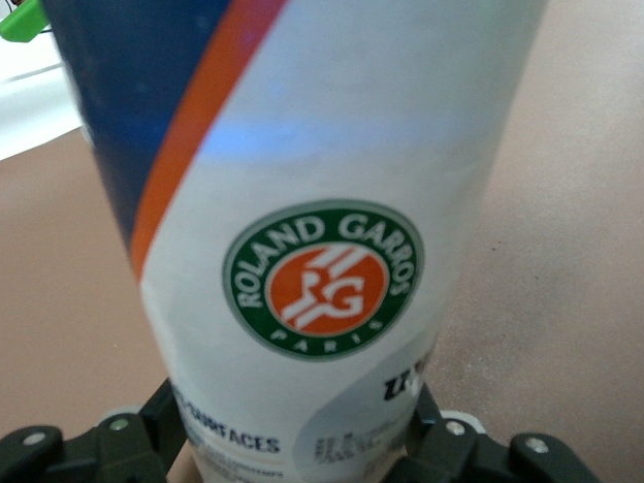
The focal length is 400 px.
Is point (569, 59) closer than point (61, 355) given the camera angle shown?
No

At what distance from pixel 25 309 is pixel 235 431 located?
0.652 ft

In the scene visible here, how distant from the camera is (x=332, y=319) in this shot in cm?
7.2

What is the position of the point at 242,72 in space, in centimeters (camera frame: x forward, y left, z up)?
(4.9, 1.0, 2.0)

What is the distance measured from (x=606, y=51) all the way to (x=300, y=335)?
54.7cm

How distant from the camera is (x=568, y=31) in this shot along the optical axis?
0.505 metres

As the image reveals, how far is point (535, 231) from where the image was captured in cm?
24.2

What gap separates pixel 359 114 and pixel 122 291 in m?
0.218

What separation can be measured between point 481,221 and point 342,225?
0.215m

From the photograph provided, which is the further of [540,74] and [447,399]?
[540,74]

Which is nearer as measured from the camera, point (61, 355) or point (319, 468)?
point (319, 468)

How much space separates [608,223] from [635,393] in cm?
11.7

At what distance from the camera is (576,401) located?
6.47 inches

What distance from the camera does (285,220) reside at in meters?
0.059

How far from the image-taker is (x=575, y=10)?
0.565m

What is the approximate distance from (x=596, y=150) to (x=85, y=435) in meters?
0.358

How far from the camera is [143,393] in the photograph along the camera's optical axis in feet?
0.597

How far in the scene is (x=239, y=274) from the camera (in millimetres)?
65

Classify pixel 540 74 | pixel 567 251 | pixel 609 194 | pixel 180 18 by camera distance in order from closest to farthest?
pixel 180 18 < pixel 567 251 < pixel 609 194 < pixel 540 74

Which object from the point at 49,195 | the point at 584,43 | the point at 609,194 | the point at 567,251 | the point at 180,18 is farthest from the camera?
the point at 584,43

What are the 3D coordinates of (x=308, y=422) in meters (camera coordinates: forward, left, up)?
(0.086, 0.003, -0.039)

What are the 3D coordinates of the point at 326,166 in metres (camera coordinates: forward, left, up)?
(0.056, -0.001, 0.010)

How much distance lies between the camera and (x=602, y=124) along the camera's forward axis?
0.331m
